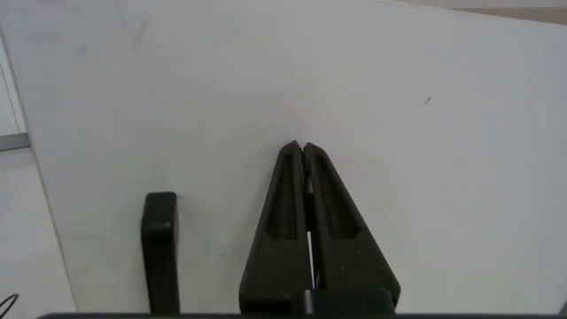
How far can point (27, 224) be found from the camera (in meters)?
1.171

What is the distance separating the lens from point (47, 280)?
91.0cm

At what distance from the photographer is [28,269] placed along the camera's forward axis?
0.948m

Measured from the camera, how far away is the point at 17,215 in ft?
4.013
